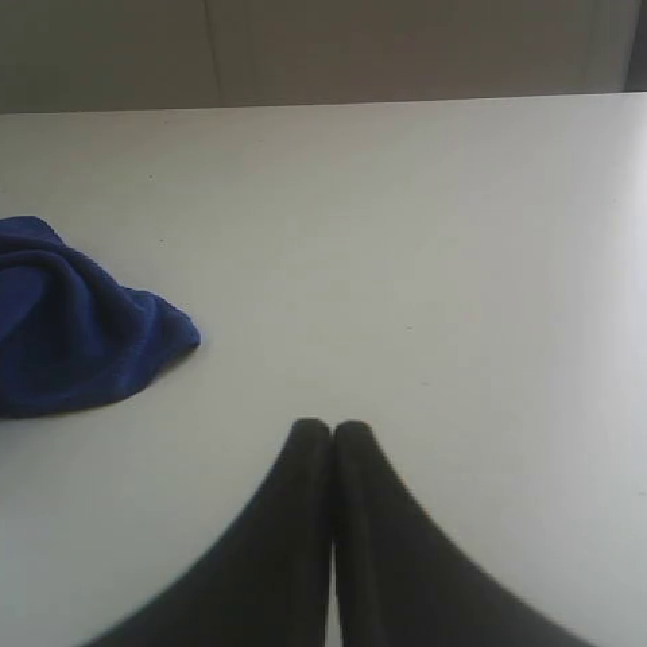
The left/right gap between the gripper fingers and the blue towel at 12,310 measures sixteen centimetres to the left.
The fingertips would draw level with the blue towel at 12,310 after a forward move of twenty-two centimetres.
